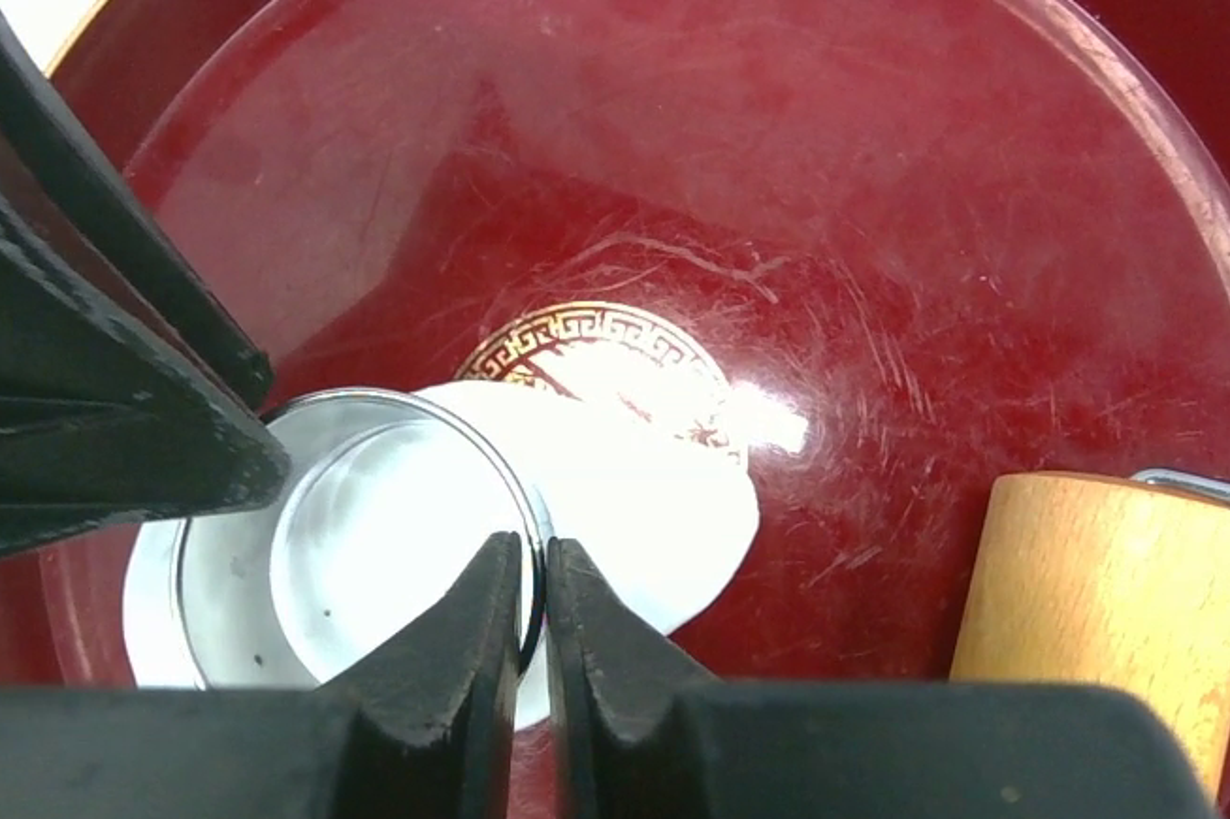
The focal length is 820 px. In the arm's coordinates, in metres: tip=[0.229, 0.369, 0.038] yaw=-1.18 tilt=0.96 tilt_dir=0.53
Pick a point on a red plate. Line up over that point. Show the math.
Red plate: pixel (952, 224)
Spot straight below the gripper: (551, 546)
Gap right in the image ~ 0.084 m
Gap up in the image ~ 0.068 m
Image right, in the arm's axes = (cos(yaw), sin(yaw)) = (cos(-1.18), sin(-1.18)) = (0.381, -0.925)
Image up, in the arm's axes = (-sin(yaw), cos(yaw)) = (0.925, 0.381)
Move = gap right * image right + gap up * image up = 0.084 * (0.381, -0.925) + 0.068 * (0.925, 0.381) = (0.095, -0.052) m
New position = tip + move = (0.229, 0.369) + (0.095, -0.052) = (0.324, 0.317) m
Distance to move = sqrt(0.095**2 + (-0.052)**2) = 0.108 m
Lined up before the move (within 0.02 m)? 0.108 >= 0.02, so no
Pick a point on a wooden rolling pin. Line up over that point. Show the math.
Wooden rolling pin: pixel (1112, 597)
Spot straight below the gripper: (551, 546)
Gap right in the image ~ 0.095 m
Gap up in the image ~ -0.007 m
Image right, in the arm's axes = (cos(yaw), sin(yaw)) = (cos(-1.18), sin(-1.18)) = (0.381, -0.925)
Image up, in the arm's axes = (-sin(yaw), cos(yaw)) = (0.925, 0.381)
Move = gap right * image right + gap up * image up = 0.095 * (0.381, -0.925) + (-0.007) * (0.925, 0.381) = (0.030, -0.091) m
New position = tip + move = (0.229, 0.369) + (0.030, -0.091) = (0.259, 0.278) m
Distance to move = sqrt(0.030**2 + (-0.091)**2) = 0.096 m
Lined up before the move (within 0.02 m)? 0.096 >= 0.02, so no
